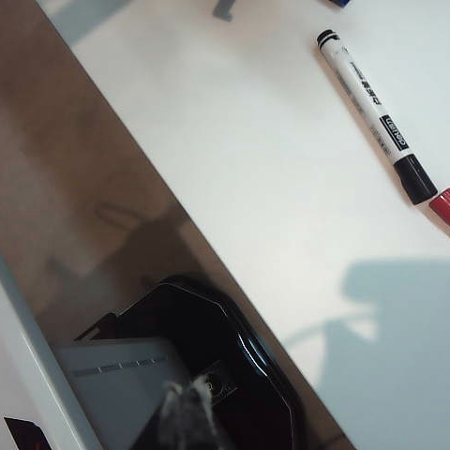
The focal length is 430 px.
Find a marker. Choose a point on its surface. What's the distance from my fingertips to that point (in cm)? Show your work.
Where the fingertips would meet: at (185, 389), depth ≈ 9.6 cm
Marker: at (417, 183), depth ≈ 28.4 cm
Forward = object depth - fingertip depth = 28.4 - 9.6 = 18.8 cm
Right of the fingertips ≈ 13.6 cm
Down from the fingertips ≈ -6.4 cm
Straight-line distance = √(forward² + right² + down²) = √(18.8² + 13.6² + (-6.4)²) = 24.1 cm
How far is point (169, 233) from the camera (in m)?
1.238
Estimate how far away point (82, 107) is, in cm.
139.3
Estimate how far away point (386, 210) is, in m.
0.299
